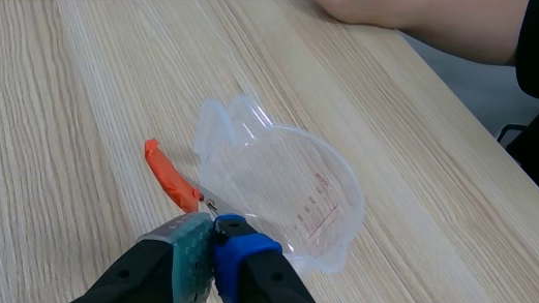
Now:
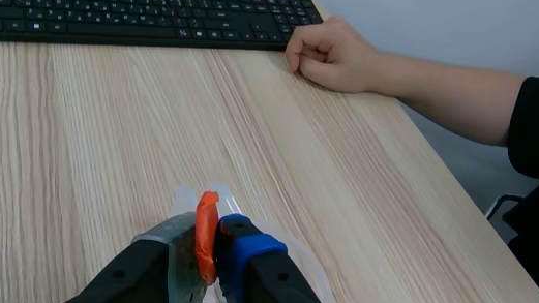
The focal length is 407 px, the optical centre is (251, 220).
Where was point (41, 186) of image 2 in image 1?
[65, 123]
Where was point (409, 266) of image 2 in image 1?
[423, 182]
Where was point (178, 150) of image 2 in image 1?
[192, 85]
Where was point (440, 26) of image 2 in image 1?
out of view
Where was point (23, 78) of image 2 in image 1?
[31, 24]
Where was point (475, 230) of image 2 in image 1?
[484, 148]
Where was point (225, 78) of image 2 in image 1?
[228, 17]
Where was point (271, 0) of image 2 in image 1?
out of view
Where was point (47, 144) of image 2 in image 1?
[64, 84]
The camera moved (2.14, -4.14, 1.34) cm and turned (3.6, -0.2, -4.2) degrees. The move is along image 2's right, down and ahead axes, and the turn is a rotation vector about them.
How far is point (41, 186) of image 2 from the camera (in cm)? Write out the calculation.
Match in image 1: (65, 123)
Lens distortion: small
Without the rotation = (65, 123) rotated by (-3.6, 0.2, 4.2) degrees = (76, 137)
Disparity in y = 137 − 186 = -49 px
Pixels from centre = 137 − 220 = -83 px
Depth = (focal length × move down − pixels from centre × move ahead) ÷ disparity = (407 × (-4.14) − (-83) × 1.34) ÷ (-49) = (-1684.98 − (-111.22)) ÷ (-49) = -1573.76 ÷ (-49) = 32.1 cm
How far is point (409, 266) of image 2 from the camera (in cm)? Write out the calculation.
Match in image 1: (423, 182)
Lens distortion: small
Without the rotation = (423, 182) rotated by (-3.6, 0.2, 4.2) degrees = (426, 220)
Disparity in y = 220 − 266 = -46 px
Pixels from centre = 220 − 220 = 0 px
Depth = (focal length × move down − pixels from centre × move ahead) ÷ disparity = (407 × (-4.14) − 0 × 1.34) ÷ (-46) = (-1684.98 − 0) ÷ (-46) = -1684.98 ÷ (-46) = 36.6 cm
